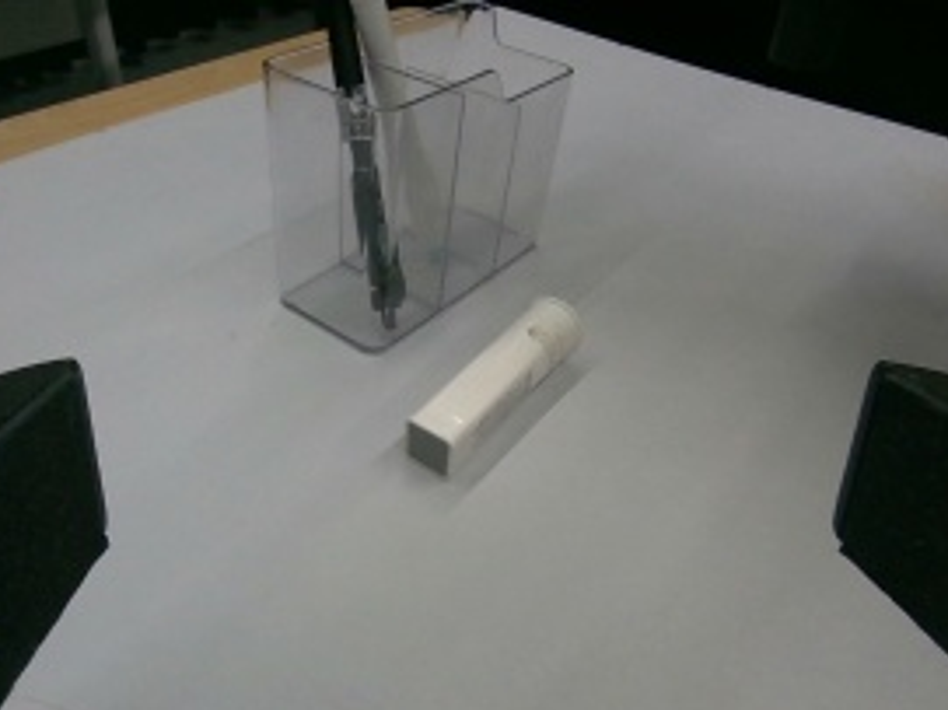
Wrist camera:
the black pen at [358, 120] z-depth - 9.8 inches
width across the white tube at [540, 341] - 0.8 inches
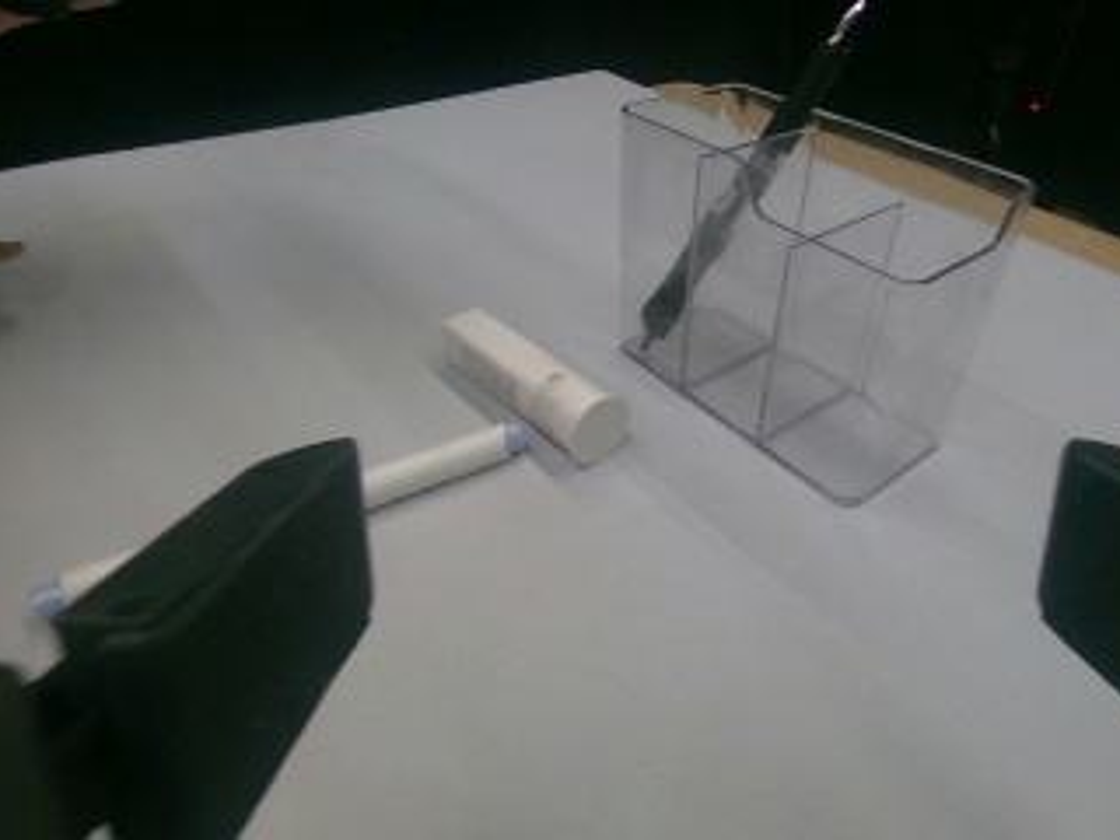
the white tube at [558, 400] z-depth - 10.3 inches
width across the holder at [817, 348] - 5.0 inches
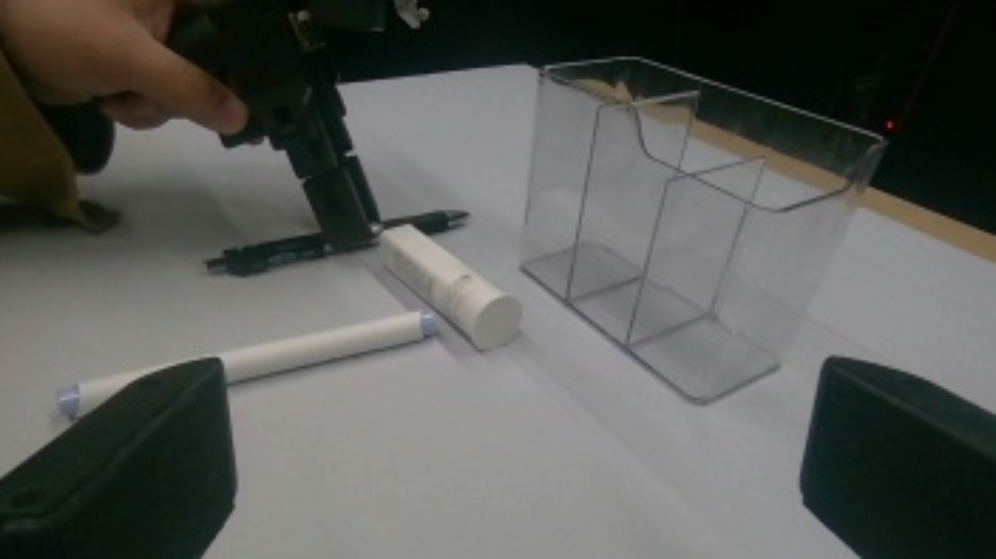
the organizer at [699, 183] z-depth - 8.4 inches
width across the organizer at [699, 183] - 5.1 inches
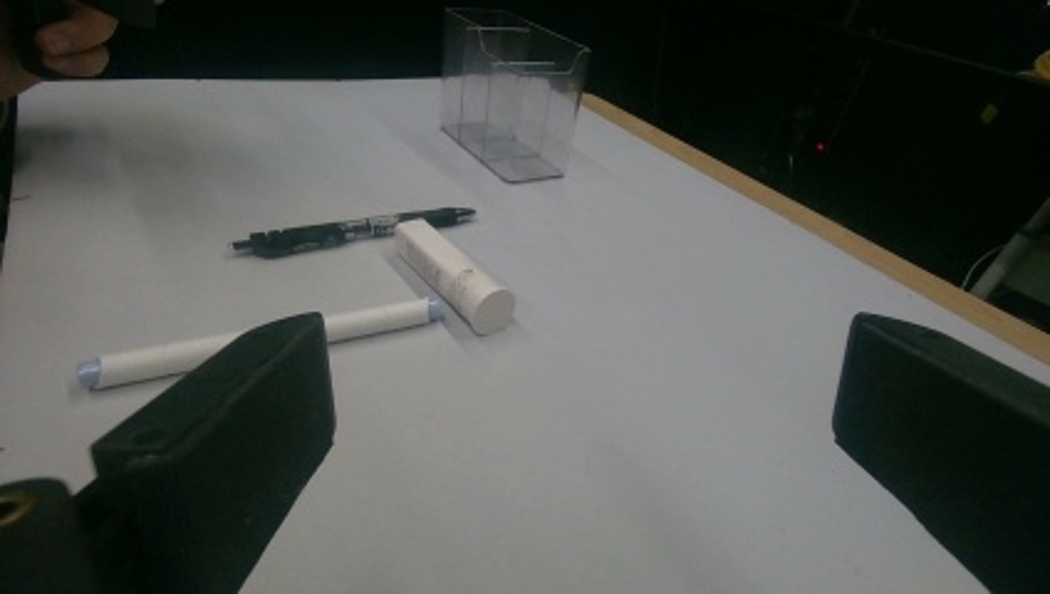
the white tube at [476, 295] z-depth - 10.3 inches
